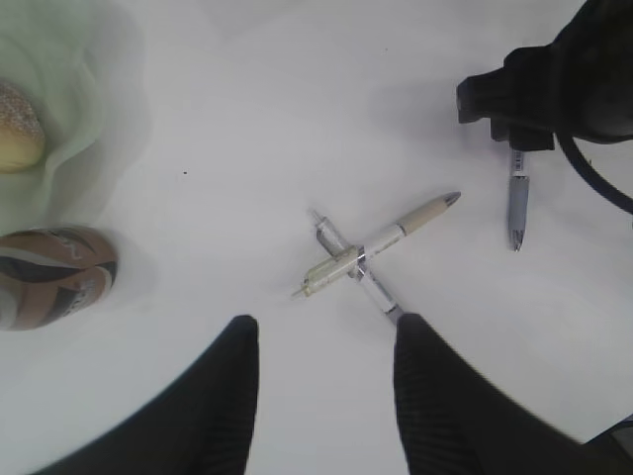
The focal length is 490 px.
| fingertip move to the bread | Left: 19 cm, up: 1 cm, forward: 21 cm. |
